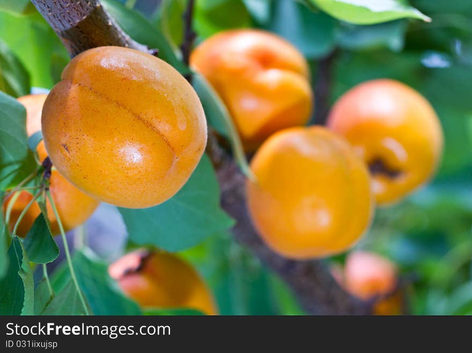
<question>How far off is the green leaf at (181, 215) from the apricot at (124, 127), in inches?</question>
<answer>Looks like 3 inches.</answer>
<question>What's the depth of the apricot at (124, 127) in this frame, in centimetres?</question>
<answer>That's 20 centimetres.</answer>
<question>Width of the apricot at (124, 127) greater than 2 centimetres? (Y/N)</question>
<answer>Y.</answer>
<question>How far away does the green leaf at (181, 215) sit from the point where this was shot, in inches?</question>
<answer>About 10 inches.</answer>
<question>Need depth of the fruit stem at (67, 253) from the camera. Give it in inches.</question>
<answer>Looks like 9 inches.</answer>
